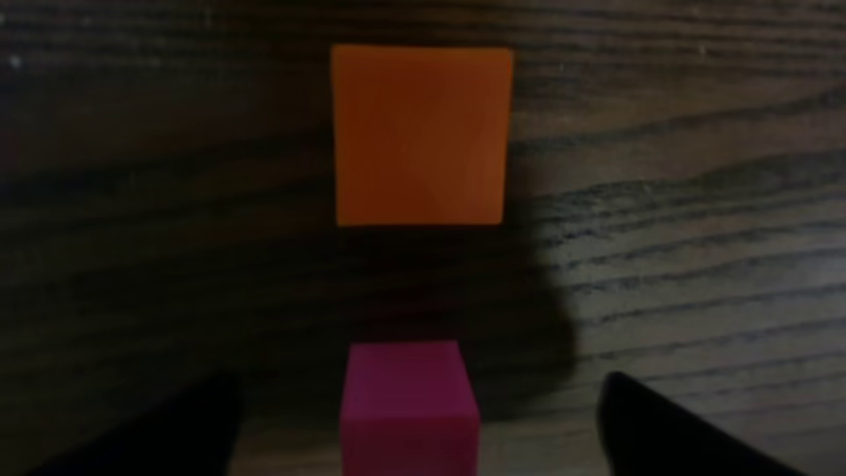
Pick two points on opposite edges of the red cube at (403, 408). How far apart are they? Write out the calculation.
Real size ≈ 2.4 cm
Edges: (343, 408), (476, 408)
Size in pixels = 476 − 343 = 133 px
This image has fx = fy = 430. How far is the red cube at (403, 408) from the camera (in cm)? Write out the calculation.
Depth = focal length × real size ÷ size in pixels = 430 × 2.4 ÷ 133 = 7.8 cm
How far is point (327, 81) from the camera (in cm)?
8.5
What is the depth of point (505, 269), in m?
0.099
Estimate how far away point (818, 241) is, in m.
0.104
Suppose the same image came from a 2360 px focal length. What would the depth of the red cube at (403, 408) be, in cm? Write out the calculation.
Depth = focal length × real size ÷ size in pixels = 2360 × 2.4 ÷ 133 = 42.6 cm
